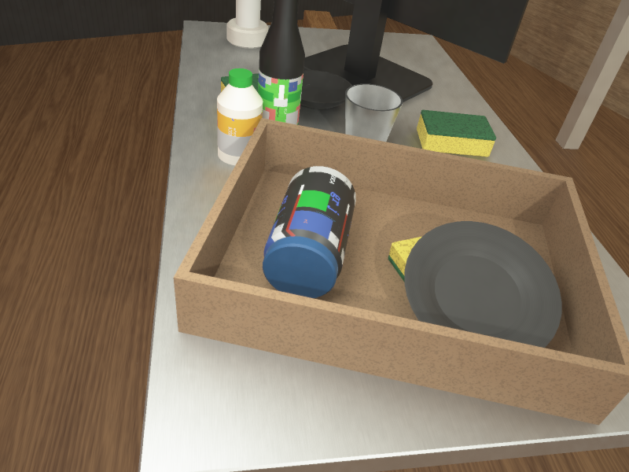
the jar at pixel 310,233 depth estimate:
51.1 cm
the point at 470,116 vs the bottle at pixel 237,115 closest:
the bottle at pixel 237,115
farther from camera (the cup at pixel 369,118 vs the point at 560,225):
the cup at pixel 369,118
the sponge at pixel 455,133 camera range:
79.4 cm
